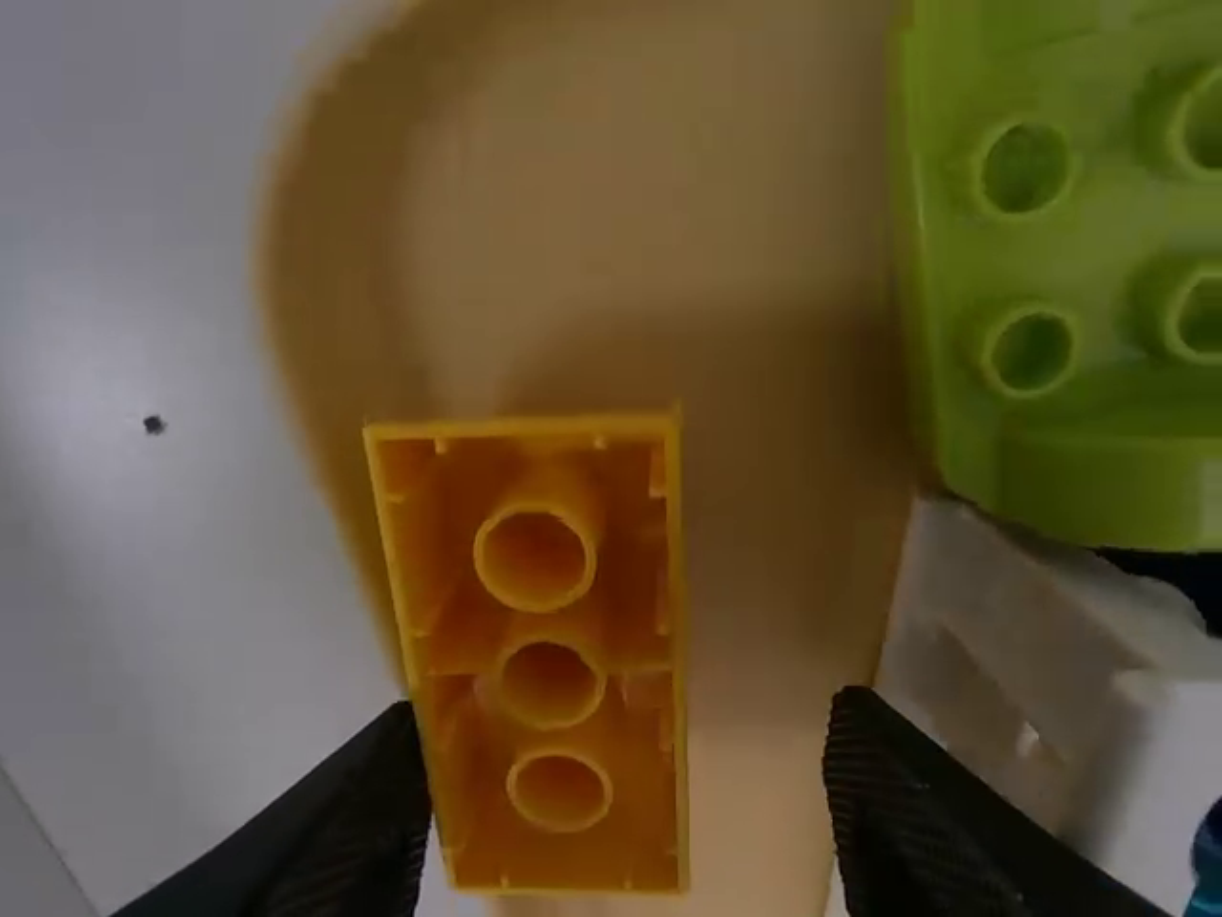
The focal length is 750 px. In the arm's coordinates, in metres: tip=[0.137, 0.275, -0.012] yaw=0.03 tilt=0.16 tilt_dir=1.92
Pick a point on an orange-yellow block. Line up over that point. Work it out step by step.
Orange-yellow block: pixel (531, 533)
Spot straight below the gripper: (631, 730)
Gap right in the image ≈ -0.011 m
Gap up in the image ≈ 0.026 m
Image right, in the arm's axes = (cos(yaw), sin(yaw)) = (cos(0.03), sin(0.03)) = (1.000, 0.030)
Image up, in the arm's axes = (-sin(yaw), cos(yaw)) = (-0.030, 1.000)
Move = gap right × image right + gap up × image up = -0.011 × (1.000, 0.030) + 0.026 × (-0.030, 1.000) = (-0.012, 0.026) m
Goal = tip + move = (0.137, 0.275) + (-0.012, 0.026) = (0.125, 0.301) m
Distance to move = √((-0.012)² + 0.026²) = 0.029 m
Lined up to begin with (within 0.02 m)? 0.029 ≥ 0.02, so no
